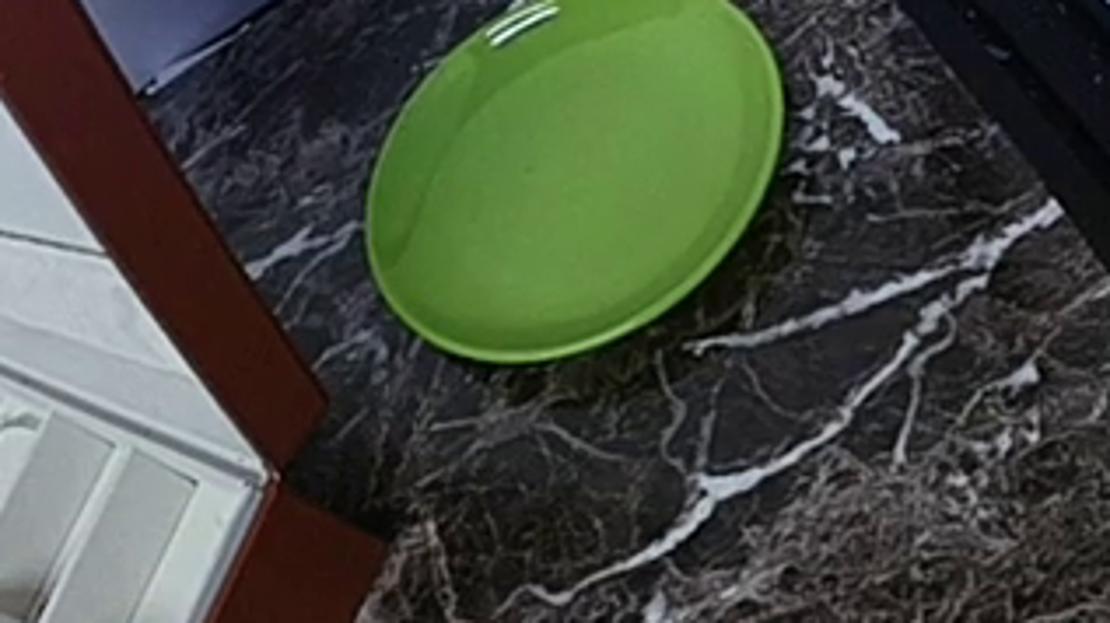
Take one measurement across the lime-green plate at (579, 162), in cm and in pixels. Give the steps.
True size ≈ 14.9 cm
Opposite edges: (414, 329), (735, 8)
Size in pixels = √((735 − 414)² + (329 − 8)²) = 454 px
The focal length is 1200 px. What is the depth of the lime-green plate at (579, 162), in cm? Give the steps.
Distance = focal length × true size / size in pixels = 1200 × 14.9 / 454 = 39.4 cm
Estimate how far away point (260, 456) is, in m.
0.317
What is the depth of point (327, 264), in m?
0.443
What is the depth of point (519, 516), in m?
0.347
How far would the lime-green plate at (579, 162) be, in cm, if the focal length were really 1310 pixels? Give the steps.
Distance = focal length × true size / size in pixels = 1310 × 14.9 / 454 = 43.0 cm
